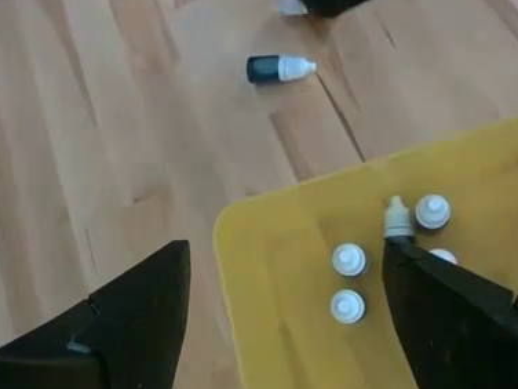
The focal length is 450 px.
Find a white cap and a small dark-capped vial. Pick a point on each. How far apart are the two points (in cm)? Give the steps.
White cap: at (346, 305), depth ~ 23.6 cm
Small dark-capped vial: at (270, 68), depth ~ 31.4 cm
Offset across the image ~ 15.0 cm
Depth offset = 31.4 - 23.6 = 7.8 cm
Distance = sqrt(offset across the image**2 + depth offset**2) = sqrt(15.0**2 + 7.8**2) = 16.9 cm
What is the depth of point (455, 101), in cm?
28.5
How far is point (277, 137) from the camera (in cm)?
31.8
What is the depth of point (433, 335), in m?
0.085
